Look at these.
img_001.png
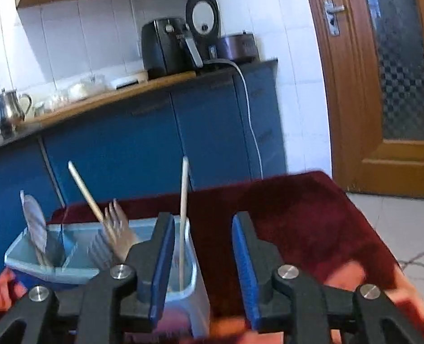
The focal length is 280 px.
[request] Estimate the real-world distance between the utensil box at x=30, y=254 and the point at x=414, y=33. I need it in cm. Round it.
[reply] 147 centimetres
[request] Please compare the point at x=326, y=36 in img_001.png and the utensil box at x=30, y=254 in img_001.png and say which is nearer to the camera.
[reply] the utensil box at x=30, y=254 in img_001.png
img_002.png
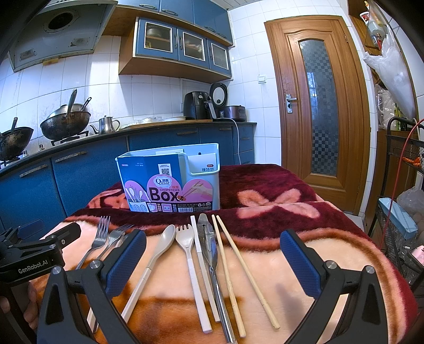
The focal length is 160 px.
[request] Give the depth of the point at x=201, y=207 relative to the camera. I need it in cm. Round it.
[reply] 28 centimetres
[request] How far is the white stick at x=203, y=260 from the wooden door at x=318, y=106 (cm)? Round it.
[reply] 147 centimetres
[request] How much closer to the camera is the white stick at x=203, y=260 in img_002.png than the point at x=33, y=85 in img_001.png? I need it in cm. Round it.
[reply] 80 centimetres
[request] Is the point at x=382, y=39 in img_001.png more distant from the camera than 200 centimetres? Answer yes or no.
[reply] no
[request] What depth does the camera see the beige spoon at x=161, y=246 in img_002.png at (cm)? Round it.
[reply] 18 centimetres
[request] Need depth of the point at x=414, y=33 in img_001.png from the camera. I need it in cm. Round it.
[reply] 88 centimetres
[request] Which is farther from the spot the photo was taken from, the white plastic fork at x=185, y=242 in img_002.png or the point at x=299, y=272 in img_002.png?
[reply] the white plastic fork at x=185, y=242 in img_002.png
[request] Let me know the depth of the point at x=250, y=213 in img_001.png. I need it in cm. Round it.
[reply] 43 centimetres
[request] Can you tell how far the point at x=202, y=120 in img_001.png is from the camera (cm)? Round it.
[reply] 104 centimetres
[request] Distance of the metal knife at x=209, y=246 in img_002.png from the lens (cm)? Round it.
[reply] 18 centimetres
